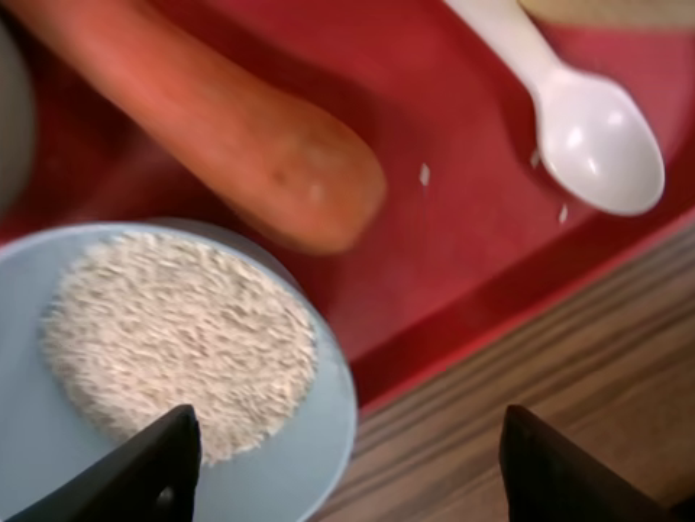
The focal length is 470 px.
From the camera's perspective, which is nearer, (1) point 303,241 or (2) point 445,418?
(1) point 303,241

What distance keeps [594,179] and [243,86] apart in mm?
119

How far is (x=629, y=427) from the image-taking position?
0.212 meters

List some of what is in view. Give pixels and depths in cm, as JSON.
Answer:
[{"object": "orange carrot", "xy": [210, 123], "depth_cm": 12.2}, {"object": "red tray", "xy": [471, 261], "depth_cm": 17.5}, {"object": "white spoon", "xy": [591, 131], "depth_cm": 15.5}]

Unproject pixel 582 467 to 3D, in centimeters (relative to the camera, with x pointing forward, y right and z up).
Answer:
(6.6, 3.4, -3.0)

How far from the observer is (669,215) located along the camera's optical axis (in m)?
0.156

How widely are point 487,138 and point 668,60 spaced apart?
65 millimetres

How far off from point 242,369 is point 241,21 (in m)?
0.121

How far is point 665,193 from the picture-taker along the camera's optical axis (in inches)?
6.34

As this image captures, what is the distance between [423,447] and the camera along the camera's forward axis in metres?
0.206

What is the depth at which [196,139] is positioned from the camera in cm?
12.4

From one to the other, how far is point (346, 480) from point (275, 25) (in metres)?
0.183

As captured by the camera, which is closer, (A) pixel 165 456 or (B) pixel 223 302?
(A) pixel 165 456

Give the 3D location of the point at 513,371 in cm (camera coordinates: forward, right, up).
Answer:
(19.7, 7.0, -4.7)

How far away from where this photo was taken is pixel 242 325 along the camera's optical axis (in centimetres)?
17.7

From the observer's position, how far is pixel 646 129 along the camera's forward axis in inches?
6.14

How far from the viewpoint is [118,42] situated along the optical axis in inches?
4.84

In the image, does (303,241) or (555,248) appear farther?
(555,248)
